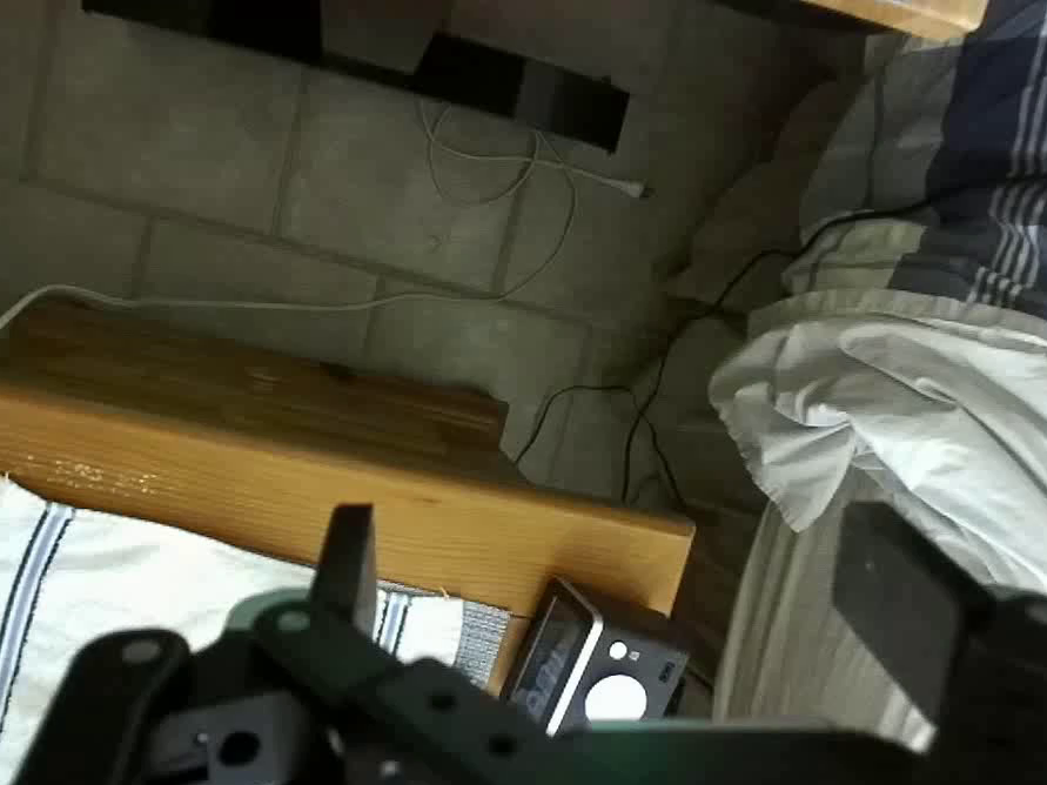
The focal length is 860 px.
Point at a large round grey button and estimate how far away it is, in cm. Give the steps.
Location: (616, 695)
Endpoints: (585, 698), (646, 696)
Size in pixels = √((646 - 585)² + (698 - 696)²) = 61 px
Real size ≈ 3.9 cm
Depth = focal length × real size / size in pixels = 860 × 3.9 / 61 = 55.0 cm
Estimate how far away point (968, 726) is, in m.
0.09
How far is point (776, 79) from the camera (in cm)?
118.4
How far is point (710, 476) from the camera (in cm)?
109.0
